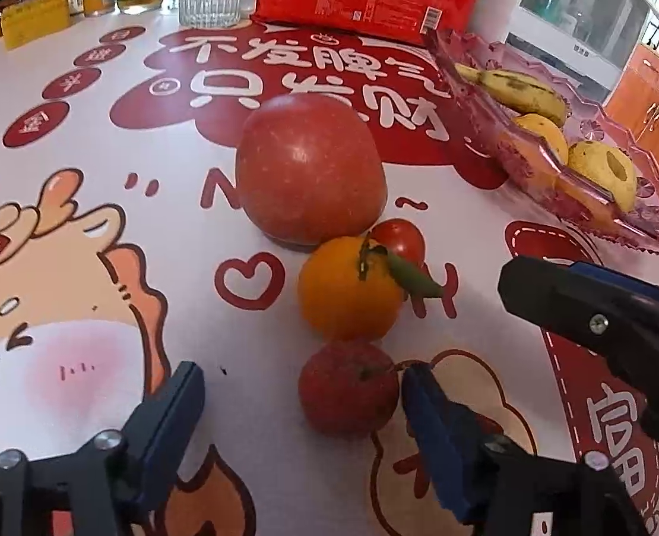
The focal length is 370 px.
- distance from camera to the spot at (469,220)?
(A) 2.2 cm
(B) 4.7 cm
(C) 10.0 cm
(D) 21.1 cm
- (D)
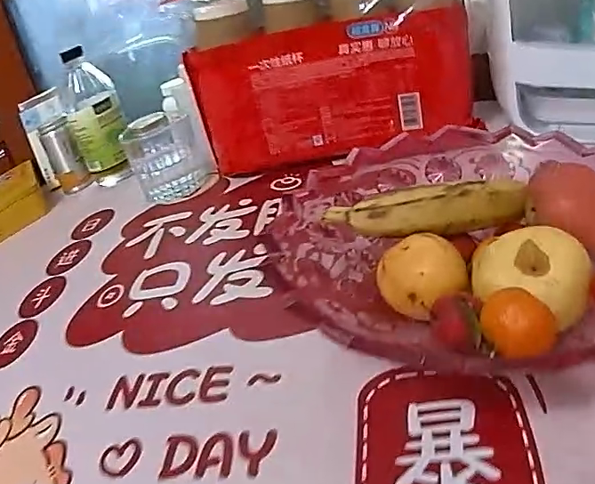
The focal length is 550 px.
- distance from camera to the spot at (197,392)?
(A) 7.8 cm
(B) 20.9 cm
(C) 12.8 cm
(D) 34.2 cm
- (D)
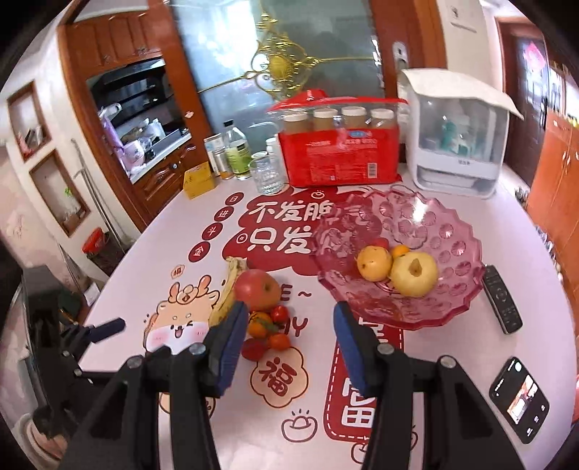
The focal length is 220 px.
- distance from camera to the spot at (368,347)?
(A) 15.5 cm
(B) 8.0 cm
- (B)
